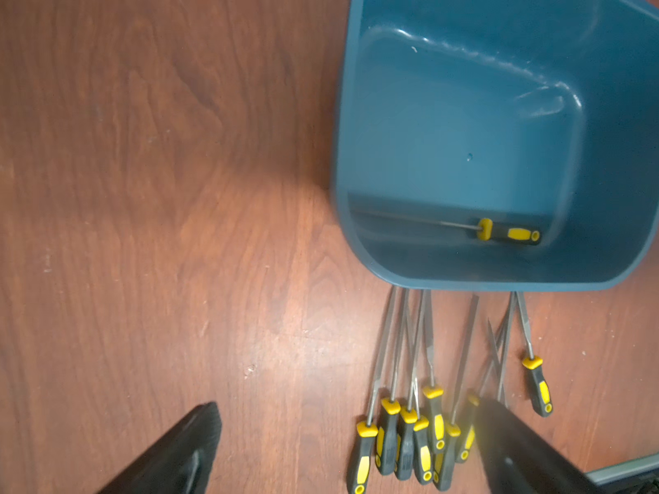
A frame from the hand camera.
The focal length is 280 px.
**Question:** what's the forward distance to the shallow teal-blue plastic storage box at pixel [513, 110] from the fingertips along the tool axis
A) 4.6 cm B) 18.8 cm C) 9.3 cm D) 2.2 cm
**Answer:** B)

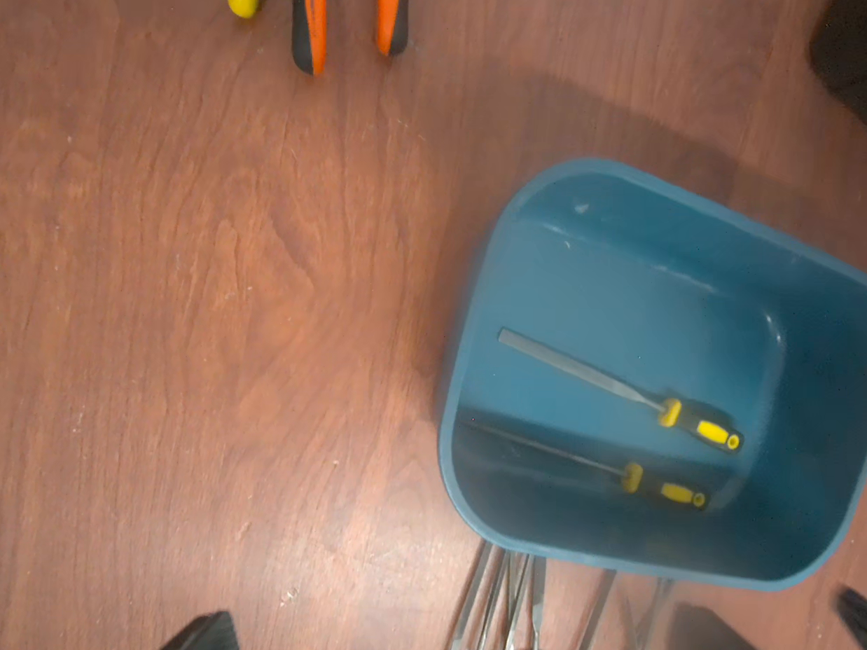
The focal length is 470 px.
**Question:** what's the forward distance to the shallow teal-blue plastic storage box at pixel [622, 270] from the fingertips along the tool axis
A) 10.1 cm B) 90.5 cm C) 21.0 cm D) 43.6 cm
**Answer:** C)

